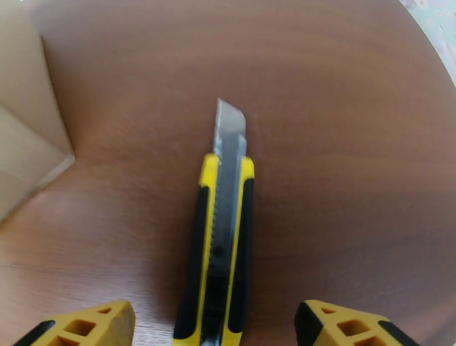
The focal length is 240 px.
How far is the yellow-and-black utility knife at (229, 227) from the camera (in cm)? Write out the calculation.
Actual size ≈ 2.9 cm
Endpoints: (194, 222), (251, 231)
Size in the image = √((251 − 194)² + (231 − 222)²) = 58 px
Distance = focal length × actual size ÷ size in the image = 240 × 2.9 ÷ 58 = 12.0 cm
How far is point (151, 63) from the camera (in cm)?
16.0
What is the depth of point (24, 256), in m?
0.130
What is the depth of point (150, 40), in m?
0.166
